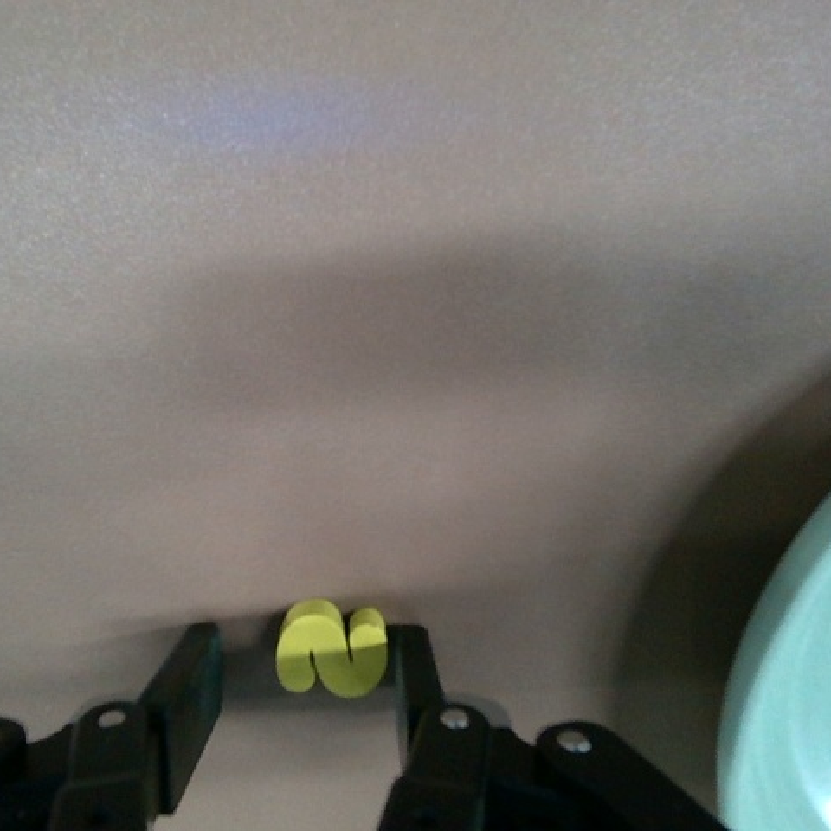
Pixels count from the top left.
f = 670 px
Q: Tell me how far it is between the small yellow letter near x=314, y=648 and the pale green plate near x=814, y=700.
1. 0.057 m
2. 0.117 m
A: 2. 0.117 m
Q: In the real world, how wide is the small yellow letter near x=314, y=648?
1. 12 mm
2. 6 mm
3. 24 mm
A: 3. 24 mm
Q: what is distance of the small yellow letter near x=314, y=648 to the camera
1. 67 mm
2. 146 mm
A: 2. 146 mm
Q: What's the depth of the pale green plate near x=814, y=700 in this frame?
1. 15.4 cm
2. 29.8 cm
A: 1. 15.4 cm
